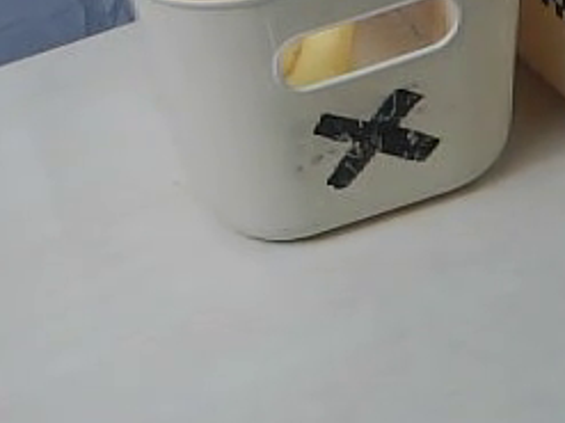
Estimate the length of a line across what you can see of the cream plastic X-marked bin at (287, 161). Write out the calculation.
Actual span ~ 16.2 cm
Edges: (138, 20), (515, 20)
Span in the image = 515 - 138 = 377 px
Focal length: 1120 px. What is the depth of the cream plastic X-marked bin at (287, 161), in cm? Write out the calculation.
Depth = focal length * actual span / span in the image = 1120 * 16.2 / 377 = 48.1 cm
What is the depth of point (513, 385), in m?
0.463
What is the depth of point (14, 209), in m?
0.603
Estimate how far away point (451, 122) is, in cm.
50.7
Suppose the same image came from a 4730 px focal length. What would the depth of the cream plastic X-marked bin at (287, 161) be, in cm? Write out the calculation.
Depth = focal length * actual span / span in the image = 4730 * 16.2 / 377 = 203.3 cm
